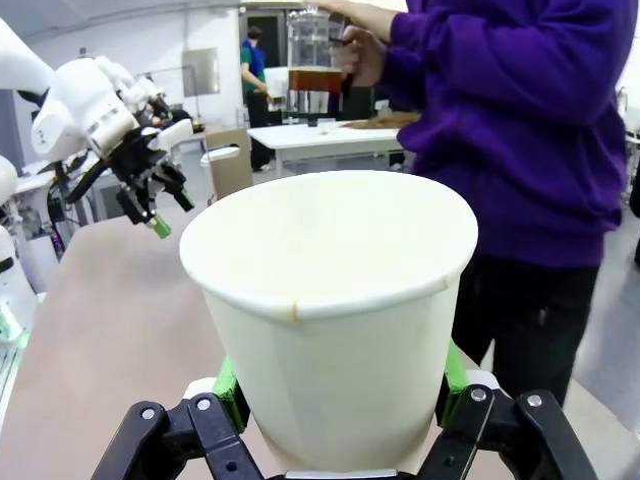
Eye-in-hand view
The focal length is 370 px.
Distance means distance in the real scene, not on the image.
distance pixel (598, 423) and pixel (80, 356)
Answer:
Straight line: 177.0 cm.
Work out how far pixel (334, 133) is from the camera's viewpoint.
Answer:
Roughly 191.2 cm from the viewpoint.
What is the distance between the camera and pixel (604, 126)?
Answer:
36.0 cm.
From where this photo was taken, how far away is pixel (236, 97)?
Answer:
Roughly 616.6 cm.
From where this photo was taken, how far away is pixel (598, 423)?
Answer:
Roughly 110.3 cm from the viewpoint.
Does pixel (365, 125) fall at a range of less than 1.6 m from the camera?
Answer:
No.
